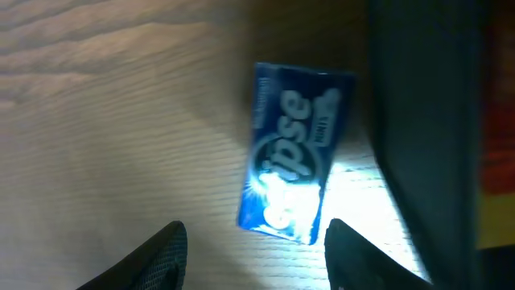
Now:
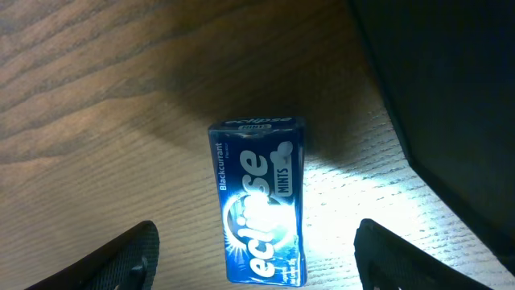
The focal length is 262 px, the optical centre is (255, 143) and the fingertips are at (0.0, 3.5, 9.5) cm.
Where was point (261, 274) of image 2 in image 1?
[272, 224]
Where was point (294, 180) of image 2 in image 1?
[333, 131]
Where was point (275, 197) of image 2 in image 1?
[308, 146]
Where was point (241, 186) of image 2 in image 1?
[275, 127]
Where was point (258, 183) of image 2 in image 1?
[295, 127]
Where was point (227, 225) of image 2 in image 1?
[250, 167]
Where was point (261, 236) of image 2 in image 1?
[282, 184]
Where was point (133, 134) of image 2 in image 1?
[171, 64]
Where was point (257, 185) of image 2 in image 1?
[293, 129]
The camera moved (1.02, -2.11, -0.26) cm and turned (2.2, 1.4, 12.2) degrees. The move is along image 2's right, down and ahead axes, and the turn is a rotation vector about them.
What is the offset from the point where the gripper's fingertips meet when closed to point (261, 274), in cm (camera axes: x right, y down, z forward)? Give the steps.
Match in image 1: (272, 224)
Lens distortion: small
Corrected for the turn = (272, 224) rotated by (-2.2, -1.4, -12.2) degrees = (284, 230)
Shift in y = 230 − 274 = -44 px
Pixels from centre = 230 − 143 = 87 px
Depth = (focal length × move down − pixels from centre × move ahead) / shift = (262 × (-2.11) − 87 × (-0.26)) / (-44) = (-552.82 − (-22.62)) / (-44) = -530.2 / (-44) = 12.1 cm
Right of the camera = (x − centre x) × depth / focal length = (261 − 255) × 12.1 / 262 = 0.3 cm
Down from the camera = (y − centre y) × depth / focal length = (274 − 143) × 12.1 / 262 = 6.0 cm
Offset = (right, down, depth) − fingertips = (0.3, 6.0, 12.1) − (0.0, 3.5, 9.5) = (0.3, 2.5, 2.6) cm
Is that point where the fingertips would close? no
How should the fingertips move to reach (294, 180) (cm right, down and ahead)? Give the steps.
Match in image 1: (333, 131)
Lens distortion: small
Corrected for the turn = (333, 131) rotated by (-2.2, -1.4, -12.2) degrees = (323, 126)
Shift in y = 126 − 180 = -54 px
Pixels from centre = 126 − 143 = -17 px
Depth = (focal length × move down − pixels from centre × move ahead) / shift = (262 × (-2.11) − (-17) × (-0.26)) / (-54) = (-552.82 − 4.42) / (-54) = -557.24 / (-54) = 10.3 cm
Right of the camera = (x − centre x) × depth / focal length = (294 − 255) × 10.3 / 262 = 1.5 cm
Down from the camera = (y − centre y) × depth / focal length = (180 − 143) × 10.3 / 262 = 1.5 cm
Offset = (right, down, depth) − fingertips = (1.5, 1.5, 10.3) − (0.0, 3.5, 9.5) = (1.5, -2.0, 0.8) cm
Is that point where the fingertips would close? no
